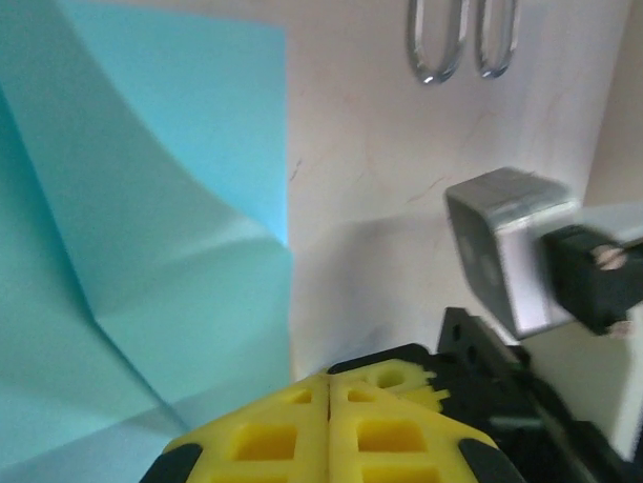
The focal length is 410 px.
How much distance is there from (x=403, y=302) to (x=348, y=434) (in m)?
0.145

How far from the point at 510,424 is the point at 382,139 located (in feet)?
0.350

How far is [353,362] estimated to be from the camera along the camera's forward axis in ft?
0.506

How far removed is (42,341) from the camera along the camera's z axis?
8.4 centimetres

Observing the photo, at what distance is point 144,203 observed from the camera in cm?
9.5

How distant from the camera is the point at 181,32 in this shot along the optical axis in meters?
0.092

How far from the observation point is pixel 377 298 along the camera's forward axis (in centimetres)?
18.6

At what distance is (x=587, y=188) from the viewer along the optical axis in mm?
602

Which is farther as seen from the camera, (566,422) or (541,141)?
(541,141)

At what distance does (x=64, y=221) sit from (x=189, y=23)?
0.169 ft

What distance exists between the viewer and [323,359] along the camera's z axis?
0.163m

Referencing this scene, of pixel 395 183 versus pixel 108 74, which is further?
pixel 395 183

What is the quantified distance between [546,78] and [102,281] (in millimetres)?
339

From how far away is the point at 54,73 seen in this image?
0.076 m

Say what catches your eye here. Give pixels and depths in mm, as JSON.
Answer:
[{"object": "paper", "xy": [145, 256], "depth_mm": 98}]

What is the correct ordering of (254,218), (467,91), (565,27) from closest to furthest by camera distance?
(254,218) → (467,91) → (565,27)

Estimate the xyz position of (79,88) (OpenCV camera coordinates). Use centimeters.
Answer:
(-4.7, -3.0, 8.0)

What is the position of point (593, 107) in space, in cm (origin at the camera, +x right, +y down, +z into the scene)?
(31.4, -15.4, 47.2)
